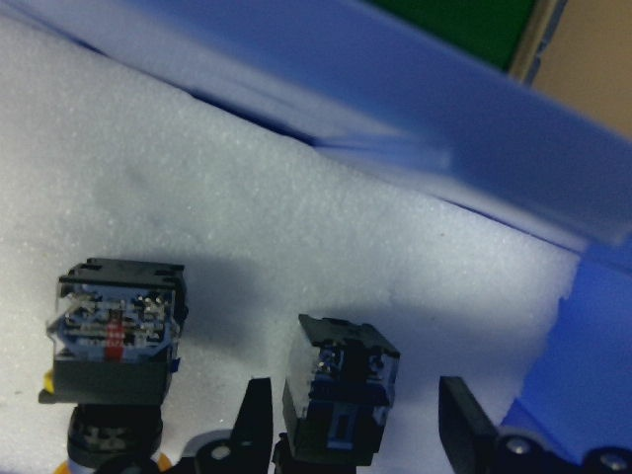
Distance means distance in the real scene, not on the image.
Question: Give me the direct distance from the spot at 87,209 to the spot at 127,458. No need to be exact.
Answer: 3 inches

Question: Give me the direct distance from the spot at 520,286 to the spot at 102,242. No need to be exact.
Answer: 6 inches

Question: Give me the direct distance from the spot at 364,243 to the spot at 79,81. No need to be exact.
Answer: 4 inches

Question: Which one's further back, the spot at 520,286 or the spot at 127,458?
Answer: the spot at 520,286

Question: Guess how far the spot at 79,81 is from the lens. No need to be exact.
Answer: 6 inches

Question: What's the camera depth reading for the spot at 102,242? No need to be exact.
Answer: 6 inches

